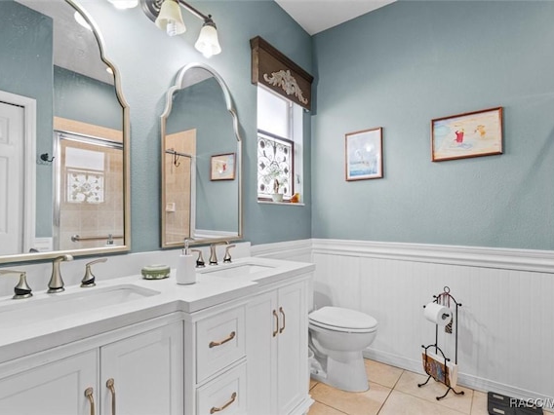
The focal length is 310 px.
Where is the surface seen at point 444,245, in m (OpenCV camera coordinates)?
(1.16, 0.27, 2.21)

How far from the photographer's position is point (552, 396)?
1.86 metres

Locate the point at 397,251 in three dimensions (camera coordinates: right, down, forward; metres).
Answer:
(0.91, 0.33, 2.39)

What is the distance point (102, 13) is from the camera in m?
1.38

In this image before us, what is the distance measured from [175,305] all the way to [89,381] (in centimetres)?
30

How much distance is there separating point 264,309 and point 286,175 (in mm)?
1512

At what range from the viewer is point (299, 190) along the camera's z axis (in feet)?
9.06

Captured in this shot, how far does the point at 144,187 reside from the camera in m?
1.53

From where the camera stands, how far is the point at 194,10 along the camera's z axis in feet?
5.71

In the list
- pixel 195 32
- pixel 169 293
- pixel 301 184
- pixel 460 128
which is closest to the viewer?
pixel 169 293

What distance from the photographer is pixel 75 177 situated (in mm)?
1284

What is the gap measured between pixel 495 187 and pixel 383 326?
4.14 feet

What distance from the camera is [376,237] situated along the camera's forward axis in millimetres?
2501

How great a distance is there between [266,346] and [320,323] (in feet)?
2.53

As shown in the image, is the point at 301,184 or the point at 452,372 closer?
the point at 452,372

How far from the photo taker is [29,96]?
116 cm

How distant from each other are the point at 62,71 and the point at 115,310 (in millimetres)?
998

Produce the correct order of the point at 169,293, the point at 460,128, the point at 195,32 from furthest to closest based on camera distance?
the point at 460,128 > the point at 195,32 > the point at 169,293

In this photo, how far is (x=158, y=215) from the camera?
1588mm

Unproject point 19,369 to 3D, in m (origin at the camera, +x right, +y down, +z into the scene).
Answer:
(-0.59, 0.37, 0.71)

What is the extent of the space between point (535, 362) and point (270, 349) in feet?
5.47

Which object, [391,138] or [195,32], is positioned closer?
[195,32]

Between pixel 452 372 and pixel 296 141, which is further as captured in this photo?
pixel 296 141
